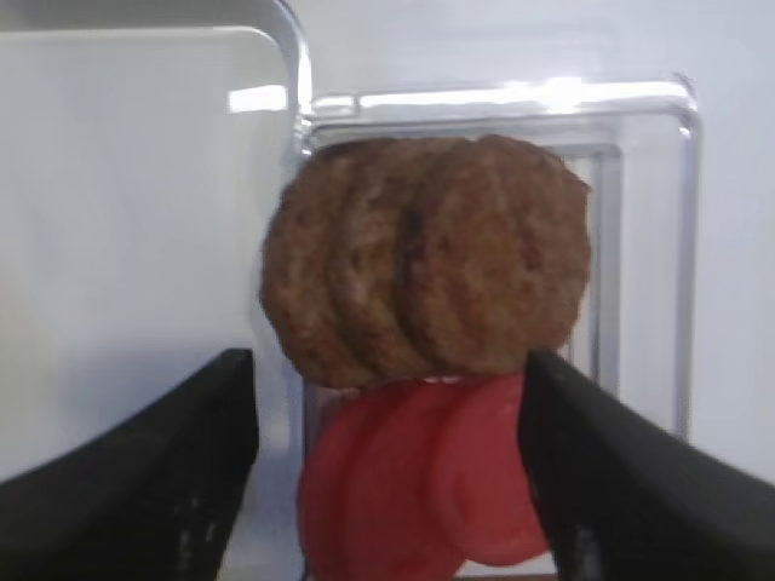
The axial distance from the jaws to the meat patty at pixel (294, 297) is 6 cm.
From the hand's current position, the meat patty at pixel (294, 297) is to the left.
